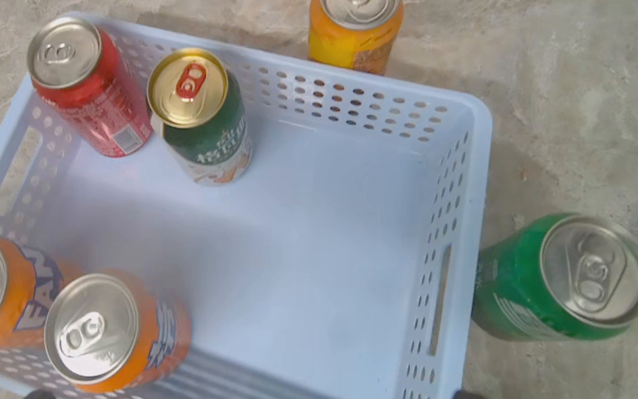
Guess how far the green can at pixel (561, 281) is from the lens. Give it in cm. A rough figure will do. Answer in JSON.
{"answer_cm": 26}

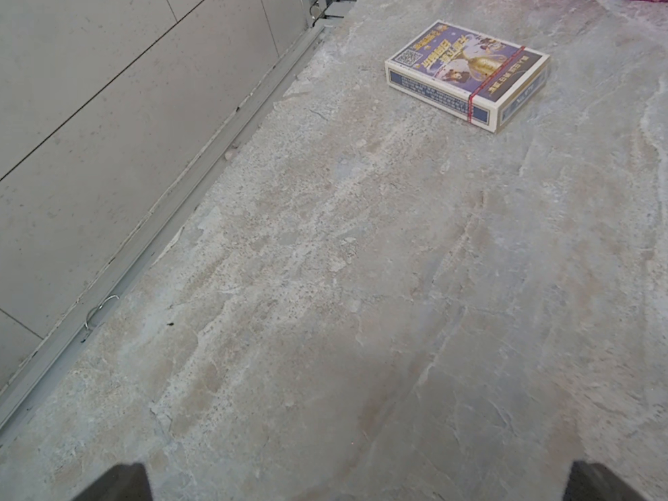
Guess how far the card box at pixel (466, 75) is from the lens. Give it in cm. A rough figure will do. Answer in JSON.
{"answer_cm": 27}

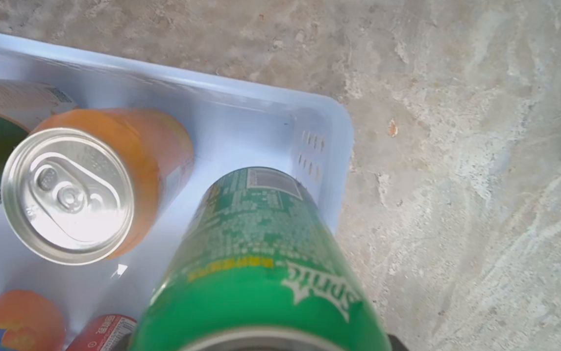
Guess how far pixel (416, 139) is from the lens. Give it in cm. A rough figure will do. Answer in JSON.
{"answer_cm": 26}

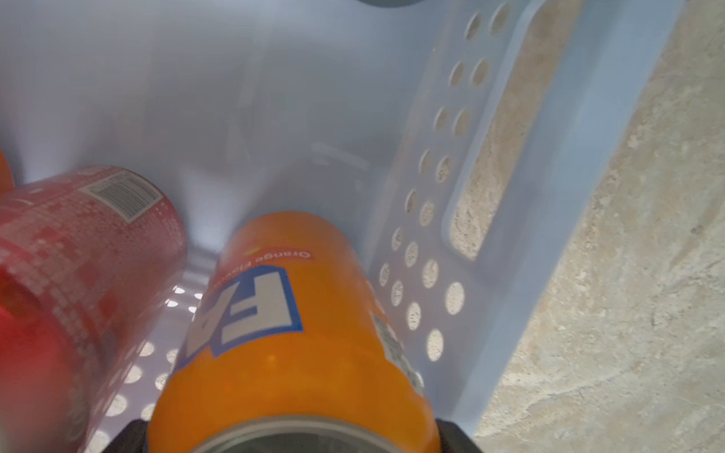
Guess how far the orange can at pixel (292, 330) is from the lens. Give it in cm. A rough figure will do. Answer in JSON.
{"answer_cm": 8}

